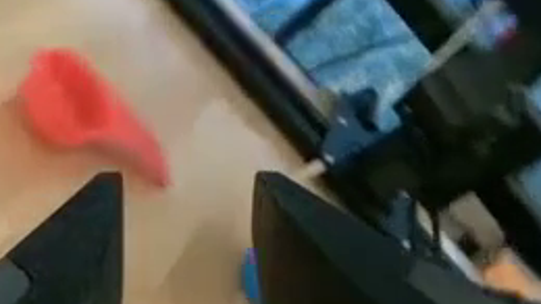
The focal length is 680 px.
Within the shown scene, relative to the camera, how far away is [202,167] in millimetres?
521

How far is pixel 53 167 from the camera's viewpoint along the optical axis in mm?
380

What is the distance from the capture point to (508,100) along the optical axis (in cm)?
63.6

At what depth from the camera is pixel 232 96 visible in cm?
64.0

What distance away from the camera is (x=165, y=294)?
0.40 m

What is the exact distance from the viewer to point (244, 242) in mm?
505

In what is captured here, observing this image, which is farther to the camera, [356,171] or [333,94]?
[333,94]

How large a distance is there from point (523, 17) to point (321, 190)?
1.316ft

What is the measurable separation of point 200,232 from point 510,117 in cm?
32.4

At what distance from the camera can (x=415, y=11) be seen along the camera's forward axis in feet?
3.47

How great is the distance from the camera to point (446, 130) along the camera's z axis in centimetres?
63.7

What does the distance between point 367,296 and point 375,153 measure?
0.62 meters

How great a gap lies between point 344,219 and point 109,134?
0.33 m

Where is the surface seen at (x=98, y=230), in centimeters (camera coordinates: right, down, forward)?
(-2.1, 1.0, 8.1)

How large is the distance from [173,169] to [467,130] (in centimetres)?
27.9

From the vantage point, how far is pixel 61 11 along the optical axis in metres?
0.49

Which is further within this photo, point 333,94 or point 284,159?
point 333,94

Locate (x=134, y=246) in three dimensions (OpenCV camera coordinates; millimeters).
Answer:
(-81, 56, 399)

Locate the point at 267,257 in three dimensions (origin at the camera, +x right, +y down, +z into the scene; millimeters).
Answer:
(-1, 15, 100)

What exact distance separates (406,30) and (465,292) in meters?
1.02
